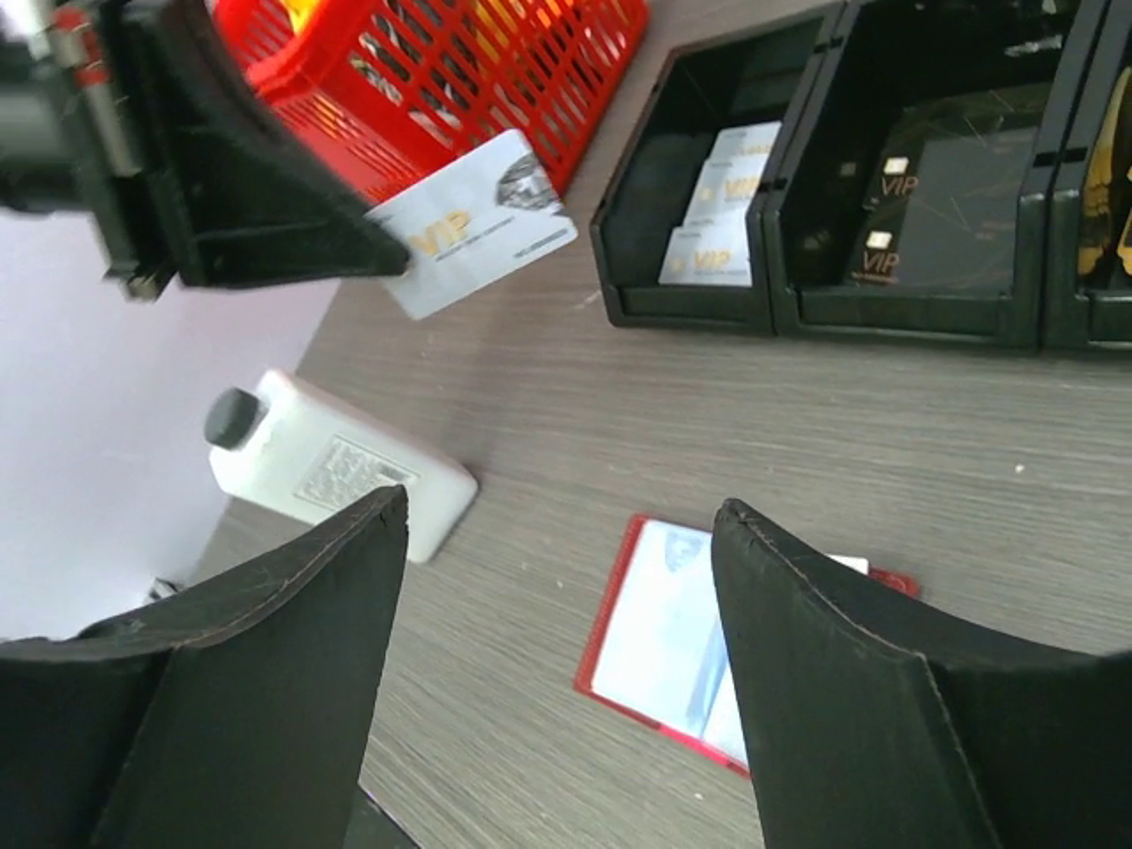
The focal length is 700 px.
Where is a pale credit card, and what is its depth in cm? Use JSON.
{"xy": [485, 216], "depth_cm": 28.3}
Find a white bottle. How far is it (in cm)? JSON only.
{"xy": [296, 451], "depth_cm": 40.8}
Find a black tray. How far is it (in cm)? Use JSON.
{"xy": [913, 66], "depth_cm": 36.8}
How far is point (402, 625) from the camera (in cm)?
49.6
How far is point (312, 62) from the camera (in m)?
0.407
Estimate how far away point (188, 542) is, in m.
0.808
